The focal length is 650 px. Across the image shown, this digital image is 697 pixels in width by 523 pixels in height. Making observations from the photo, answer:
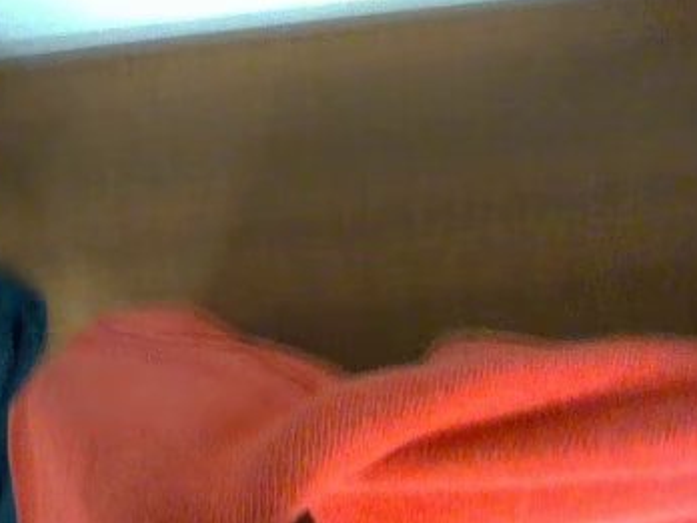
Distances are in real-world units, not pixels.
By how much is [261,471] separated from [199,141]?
25.8 centimetres

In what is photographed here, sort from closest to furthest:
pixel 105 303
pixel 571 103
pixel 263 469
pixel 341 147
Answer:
pixel 263 469 → pixel 105 303 → pixel 341 147 → pixel 571 103

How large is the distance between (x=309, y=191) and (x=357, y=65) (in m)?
0.071

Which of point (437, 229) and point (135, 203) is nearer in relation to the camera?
point (135, 203)

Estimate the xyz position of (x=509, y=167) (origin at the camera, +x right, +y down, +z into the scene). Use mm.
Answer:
(80, -47, 343)

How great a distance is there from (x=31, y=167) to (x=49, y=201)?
0.065ft

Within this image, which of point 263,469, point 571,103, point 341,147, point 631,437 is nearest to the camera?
point 263,469

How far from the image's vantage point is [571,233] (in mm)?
342

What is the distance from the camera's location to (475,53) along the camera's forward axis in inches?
13.78

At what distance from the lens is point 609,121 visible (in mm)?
356

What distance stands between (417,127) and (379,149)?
0.023 meters

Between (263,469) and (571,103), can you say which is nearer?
(263,469)

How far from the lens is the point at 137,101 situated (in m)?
0.318

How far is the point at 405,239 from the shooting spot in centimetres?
32.8

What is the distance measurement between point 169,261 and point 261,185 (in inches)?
2.32

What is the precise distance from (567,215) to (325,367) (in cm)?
14.5

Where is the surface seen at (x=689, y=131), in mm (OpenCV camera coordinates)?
(174, -67, 361)

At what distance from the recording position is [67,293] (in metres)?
0.297

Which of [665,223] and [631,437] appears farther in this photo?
[665,223]

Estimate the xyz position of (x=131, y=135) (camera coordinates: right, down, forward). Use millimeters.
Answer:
(-108, -63, 314)

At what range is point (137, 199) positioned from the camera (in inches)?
12.20

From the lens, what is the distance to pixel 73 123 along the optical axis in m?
0.311

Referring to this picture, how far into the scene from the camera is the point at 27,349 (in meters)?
0.278
